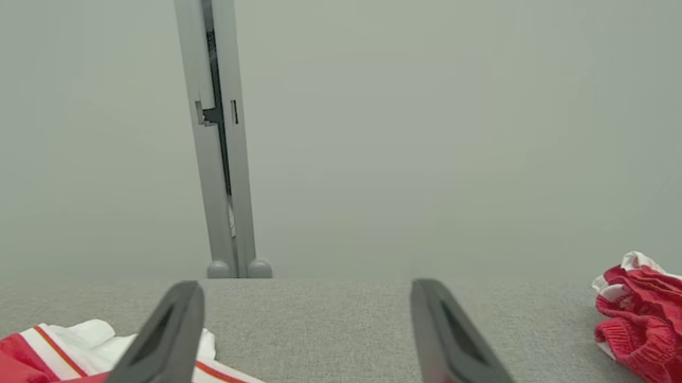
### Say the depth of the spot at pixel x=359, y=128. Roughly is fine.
~80 centimeters

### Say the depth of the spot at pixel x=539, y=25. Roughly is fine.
~76 centimeters

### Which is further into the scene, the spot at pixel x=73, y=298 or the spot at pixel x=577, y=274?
the spot at pixel x=577, y=274

